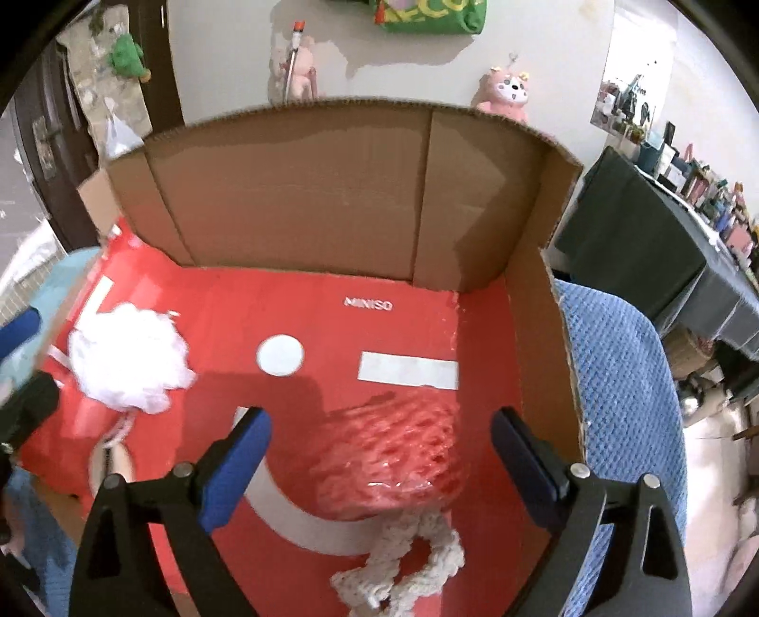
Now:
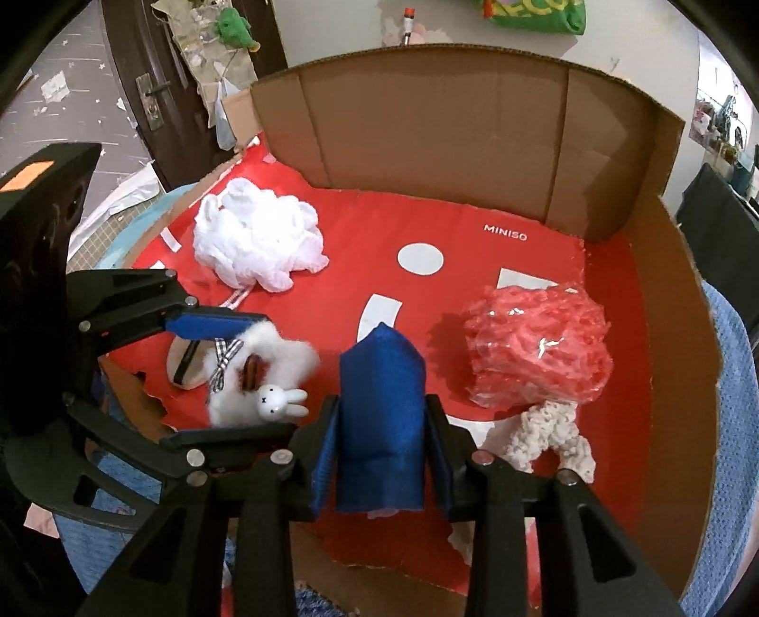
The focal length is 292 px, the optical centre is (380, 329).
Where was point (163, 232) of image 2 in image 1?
[51, 351]
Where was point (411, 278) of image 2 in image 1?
[271, 382]
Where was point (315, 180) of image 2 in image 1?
[179, 259]
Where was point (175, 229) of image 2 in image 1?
[61, 343]
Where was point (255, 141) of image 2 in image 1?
[115, 230]
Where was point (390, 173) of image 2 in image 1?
[247, 250]
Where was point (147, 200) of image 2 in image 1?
[47, 261]
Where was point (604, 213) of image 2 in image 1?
[479, 265]
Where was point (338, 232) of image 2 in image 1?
[201, 328]
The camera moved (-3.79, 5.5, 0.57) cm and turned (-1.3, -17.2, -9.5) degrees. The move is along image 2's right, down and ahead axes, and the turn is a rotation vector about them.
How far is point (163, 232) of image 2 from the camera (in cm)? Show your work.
In image 1: (51, 351)
Lens distortion: too large to triangulate
Depth: about 18.7 cm
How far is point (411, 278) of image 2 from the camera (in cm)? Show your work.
In image 1: (271, 382)
Lens distortion: small
Without the rotation = (271, 382) rotated by (1.3, 17.2, 9.5) degrees = (357, 362)
Parallax in y = 362 - 278 = 84 px
Pixels from centre = 362 - 329 = 33 px
Depth = (focal length * move down - pixels from centre * move ahead) / parallax = (292 * 5.5 - 33 * 0.57) / 84 = (1606 - 18.81) / 84 = 1587.19 / 84 = 18.9 cm
